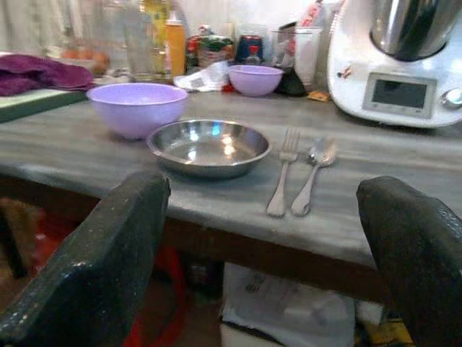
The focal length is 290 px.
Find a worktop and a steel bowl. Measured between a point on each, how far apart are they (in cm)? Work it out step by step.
Worktop: pixel (86, 156), depth: about 38.5 cm
Steel bowl: pixel (208, 147), depth: about 40.7 cm
Difference across the image: about 16.0 cm
Depth difference = 40.7 - 38.5 = 2.2 cm
Total distance = sqrt(difference across the image^2 + depth difference^2) = sqrt(16.0^2 + 2.2^2) = 16.2 cm
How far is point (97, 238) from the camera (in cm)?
6.2
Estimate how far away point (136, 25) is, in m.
0.86
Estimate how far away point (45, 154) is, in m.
0.39
